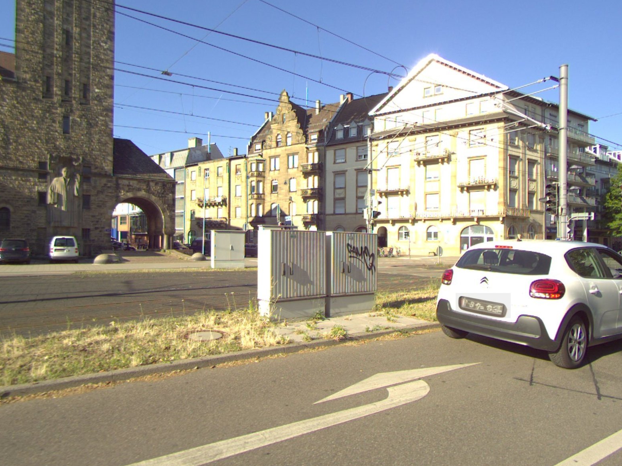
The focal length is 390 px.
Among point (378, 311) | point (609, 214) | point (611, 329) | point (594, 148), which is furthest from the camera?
point (594, 148)

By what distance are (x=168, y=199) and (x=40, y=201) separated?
999cm

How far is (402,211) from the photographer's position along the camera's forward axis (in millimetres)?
51941

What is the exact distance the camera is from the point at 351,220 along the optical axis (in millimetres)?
55590

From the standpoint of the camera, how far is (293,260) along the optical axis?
6360 millimetres

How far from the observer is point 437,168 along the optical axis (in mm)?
49874

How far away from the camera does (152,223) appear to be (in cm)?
3997

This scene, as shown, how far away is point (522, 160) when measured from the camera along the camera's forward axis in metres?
49.0

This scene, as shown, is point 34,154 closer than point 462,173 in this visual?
Yes

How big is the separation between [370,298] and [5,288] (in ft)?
30.2

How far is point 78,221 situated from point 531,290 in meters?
34.0

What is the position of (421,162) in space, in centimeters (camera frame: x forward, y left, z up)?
(5098, -1389, 859)

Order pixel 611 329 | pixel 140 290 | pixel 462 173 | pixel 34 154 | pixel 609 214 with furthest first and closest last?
pixel 609 214 > pixel 462 173 > pixel 34 154 > pixel 140 290 > pixel 611 329

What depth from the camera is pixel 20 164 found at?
28771mm

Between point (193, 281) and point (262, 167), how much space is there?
174 feet

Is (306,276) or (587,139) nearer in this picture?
(306,276)

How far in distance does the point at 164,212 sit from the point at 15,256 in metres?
12.8

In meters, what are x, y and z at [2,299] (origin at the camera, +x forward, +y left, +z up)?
(8.11, 6.69, -1.38)

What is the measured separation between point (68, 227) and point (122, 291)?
1009 inches

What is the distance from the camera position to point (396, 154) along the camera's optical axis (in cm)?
5250

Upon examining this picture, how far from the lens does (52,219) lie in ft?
97.2

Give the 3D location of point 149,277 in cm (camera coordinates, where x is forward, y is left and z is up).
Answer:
(1357, 572, -150)
